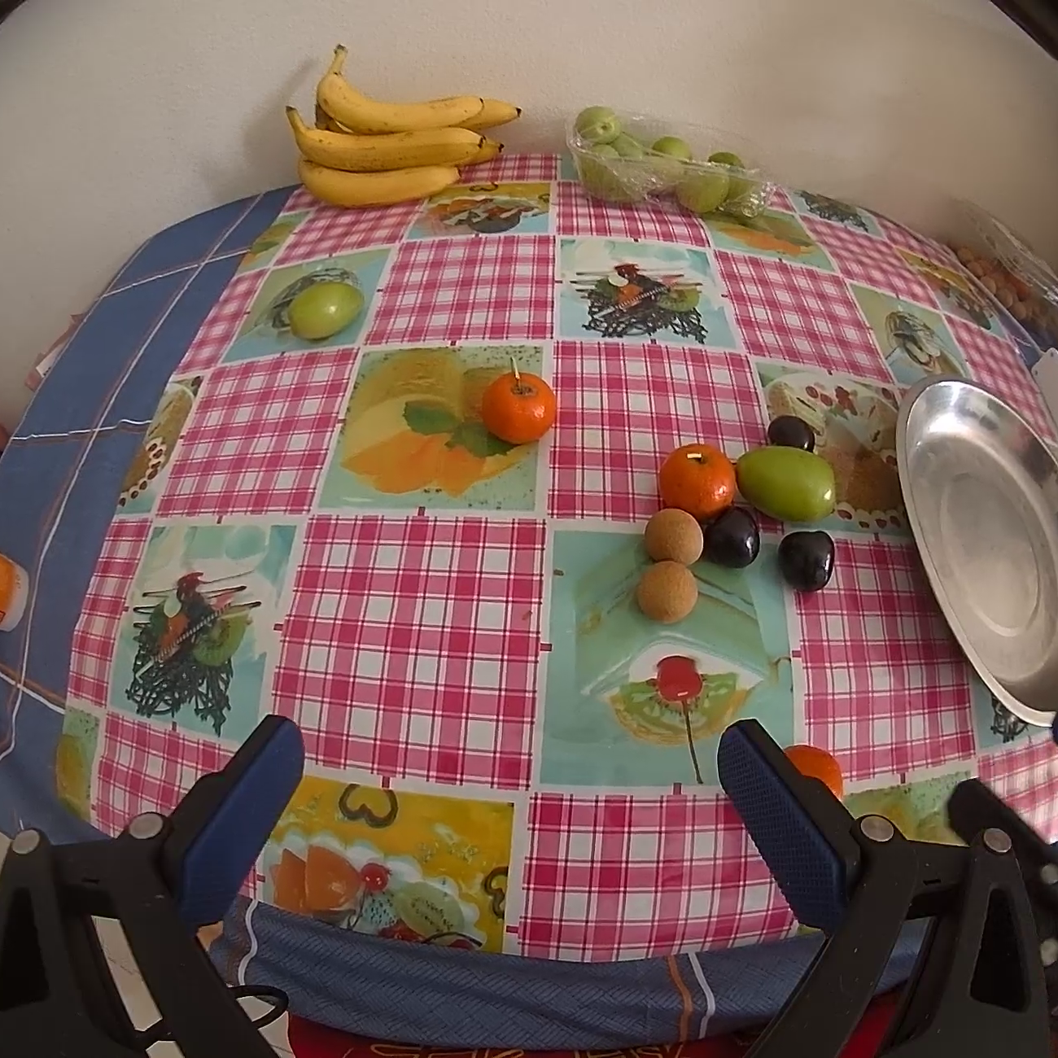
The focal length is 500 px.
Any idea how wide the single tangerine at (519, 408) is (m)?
Approx. 0.036 m
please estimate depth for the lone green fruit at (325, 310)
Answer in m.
Approx. 0.271 m
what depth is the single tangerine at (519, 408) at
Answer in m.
Approx. 0.223 m
